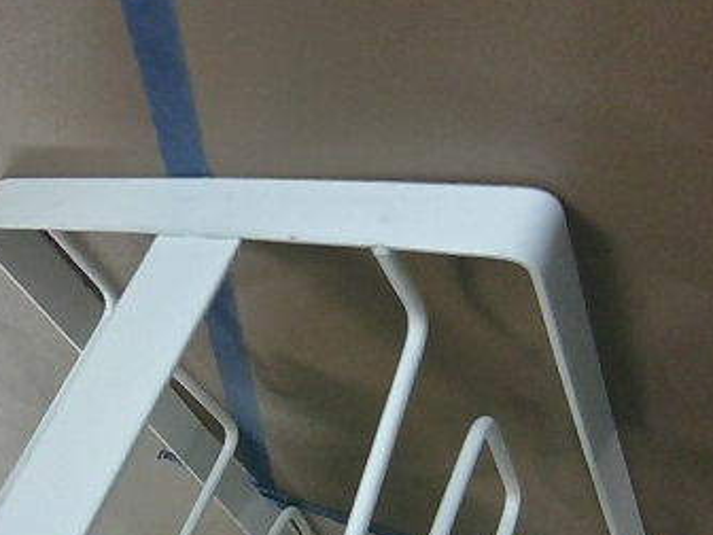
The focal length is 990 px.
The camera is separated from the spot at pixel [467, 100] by 155 mm.
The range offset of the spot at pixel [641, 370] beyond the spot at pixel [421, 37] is 49 mm.
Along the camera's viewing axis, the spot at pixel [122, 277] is 233 mm out.
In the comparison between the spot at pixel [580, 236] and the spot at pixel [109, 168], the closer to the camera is the spot at pixel [580, 236].
